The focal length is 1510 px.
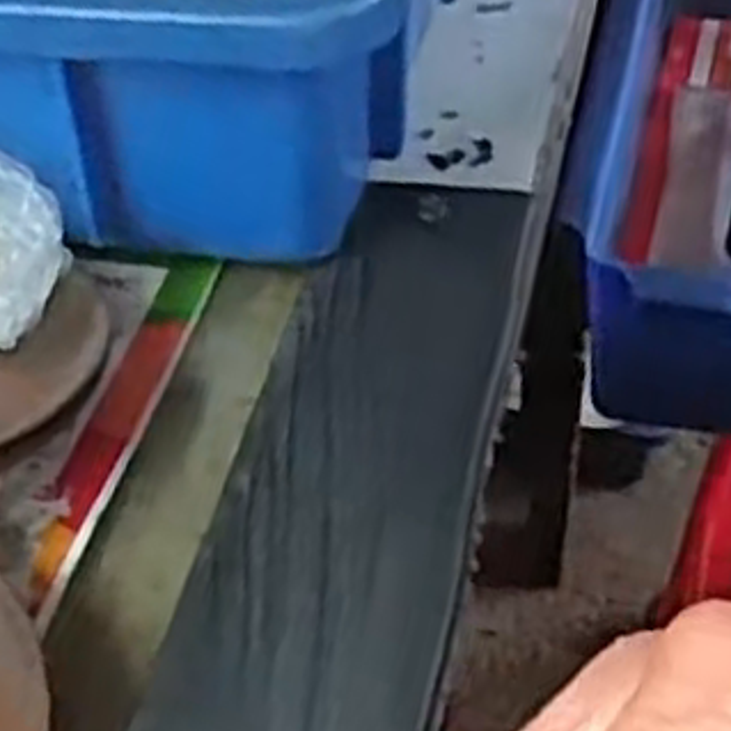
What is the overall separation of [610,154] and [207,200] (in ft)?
0.735

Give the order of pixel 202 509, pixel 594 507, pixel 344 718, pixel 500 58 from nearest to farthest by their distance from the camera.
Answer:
pixel 344 718 < pixel 202 509 < pixel 500 58 < pixel 594 507

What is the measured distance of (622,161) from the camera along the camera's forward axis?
53.3 centimetres

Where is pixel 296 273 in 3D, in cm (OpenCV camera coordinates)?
(-1.7, -2.2, 36.2)

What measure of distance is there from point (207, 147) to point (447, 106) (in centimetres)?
11.6

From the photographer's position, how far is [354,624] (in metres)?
0.284

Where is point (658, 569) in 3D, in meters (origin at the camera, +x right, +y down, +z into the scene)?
(0.210, 0.147, 1.109)

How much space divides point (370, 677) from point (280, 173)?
4.54 inches

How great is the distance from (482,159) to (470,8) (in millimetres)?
77

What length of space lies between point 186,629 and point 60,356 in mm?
80

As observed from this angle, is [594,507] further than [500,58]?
Yes

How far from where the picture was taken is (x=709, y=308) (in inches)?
18.02

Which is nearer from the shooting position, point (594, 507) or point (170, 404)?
point (170, 404)

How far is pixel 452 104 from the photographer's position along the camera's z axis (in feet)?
1.395

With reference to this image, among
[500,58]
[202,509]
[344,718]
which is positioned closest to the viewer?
[344,718]

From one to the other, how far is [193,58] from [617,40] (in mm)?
307

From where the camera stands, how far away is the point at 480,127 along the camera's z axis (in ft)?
1.362

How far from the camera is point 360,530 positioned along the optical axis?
0.300m

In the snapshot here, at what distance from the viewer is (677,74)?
0.676 m

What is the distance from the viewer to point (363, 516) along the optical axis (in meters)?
0.303

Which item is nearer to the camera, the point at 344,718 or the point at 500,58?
the point at 344,718

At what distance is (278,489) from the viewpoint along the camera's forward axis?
0.305 m

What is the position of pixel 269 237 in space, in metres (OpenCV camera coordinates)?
(-0.022, -0.030, 0.348)
